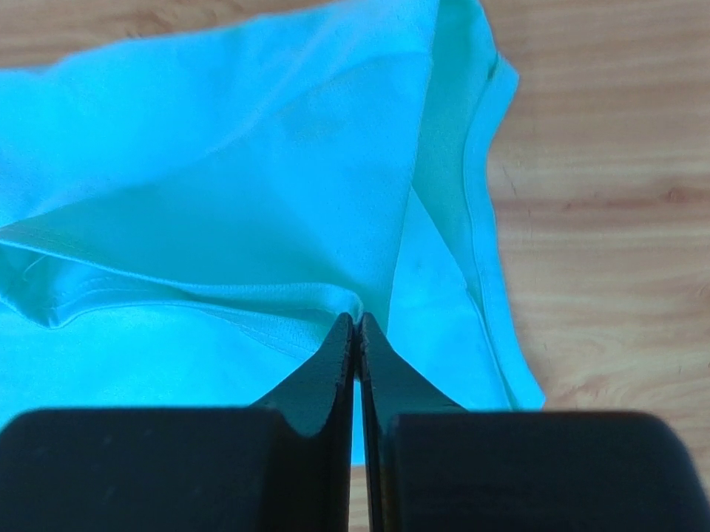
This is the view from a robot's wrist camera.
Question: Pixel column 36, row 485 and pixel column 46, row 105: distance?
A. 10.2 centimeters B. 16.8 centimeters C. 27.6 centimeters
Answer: C. 27.6 centimeters

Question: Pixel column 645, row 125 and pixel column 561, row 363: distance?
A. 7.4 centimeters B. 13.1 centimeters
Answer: B. 13.1 centimeters

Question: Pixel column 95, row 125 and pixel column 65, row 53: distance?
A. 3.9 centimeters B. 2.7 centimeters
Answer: A. 3.9 centimeters

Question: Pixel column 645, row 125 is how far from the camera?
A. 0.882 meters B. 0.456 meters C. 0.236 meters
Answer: C. 0.236 meters

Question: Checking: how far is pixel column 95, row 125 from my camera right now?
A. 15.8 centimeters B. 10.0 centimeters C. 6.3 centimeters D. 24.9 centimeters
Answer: D. 24.9 centimeters

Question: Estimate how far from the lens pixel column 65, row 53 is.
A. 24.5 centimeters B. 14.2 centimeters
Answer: A. 24.5 centimeters

